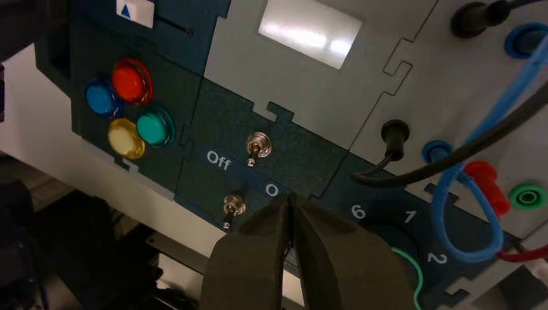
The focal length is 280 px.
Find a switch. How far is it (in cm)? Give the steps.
Location: (259, 145)
Opposite edges: (247, 149), (271, 149)
Apparent span = 271 - 247 = 24 px
Physical span: about 1.5 cm
Distance = focal length * physical span / apparent span = 280 * 1.5 / 24 = 17.5 cm
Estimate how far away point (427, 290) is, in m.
0.173
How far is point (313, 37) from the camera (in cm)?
14.1
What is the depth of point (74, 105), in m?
0.222
